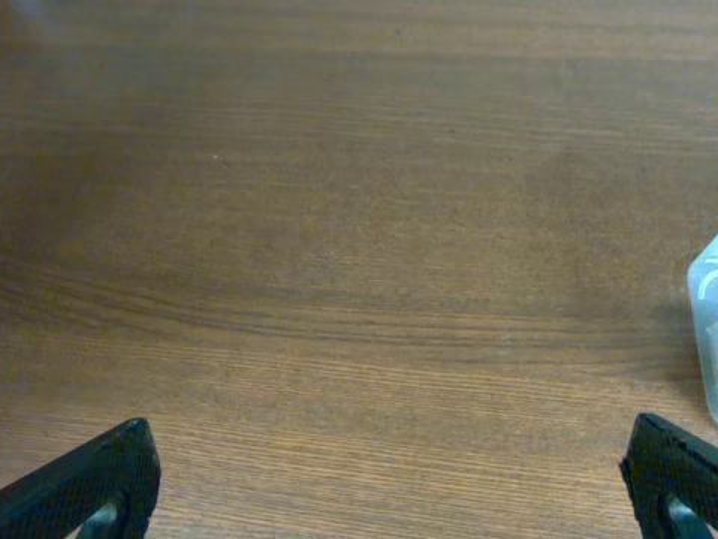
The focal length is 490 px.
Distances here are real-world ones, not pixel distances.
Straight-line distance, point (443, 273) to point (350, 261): 2.5 inches.
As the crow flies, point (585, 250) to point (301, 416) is 8.4 inches.
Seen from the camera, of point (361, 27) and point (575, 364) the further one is point (361, 27).
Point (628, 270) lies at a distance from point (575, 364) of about 3.0 inches.
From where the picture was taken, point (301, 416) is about 11.4 inches away.
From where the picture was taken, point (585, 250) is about 12.4 inches away.
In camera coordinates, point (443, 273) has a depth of 12.6 inches.
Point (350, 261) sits 13.2 inches from the camera.
